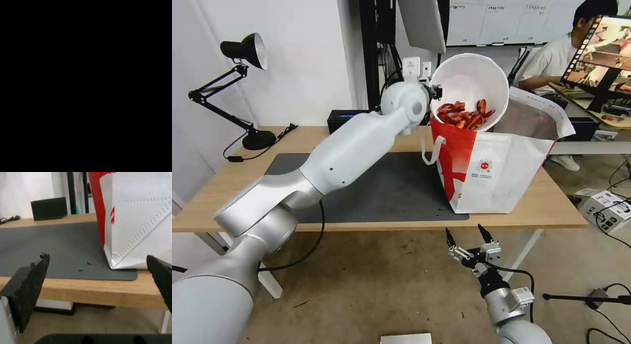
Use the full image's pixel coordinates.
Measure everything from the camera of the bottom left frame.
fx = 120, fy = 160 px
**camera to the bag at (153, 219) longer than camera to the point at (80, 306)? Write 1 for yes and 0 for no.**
0

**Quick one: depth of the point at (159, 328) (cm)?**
Roughly 97.8 centimeters.

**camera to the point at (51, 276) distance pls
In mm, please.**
Roughly 263 millimeters.

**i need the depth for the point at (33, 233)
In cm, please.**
Roughly 55.7 centimeters.

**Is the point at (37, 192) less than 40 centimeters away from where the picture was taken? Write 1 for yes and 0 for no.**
0

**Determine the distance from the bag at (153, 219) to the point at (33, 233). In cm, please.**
Roughly 51.8 centimeters.

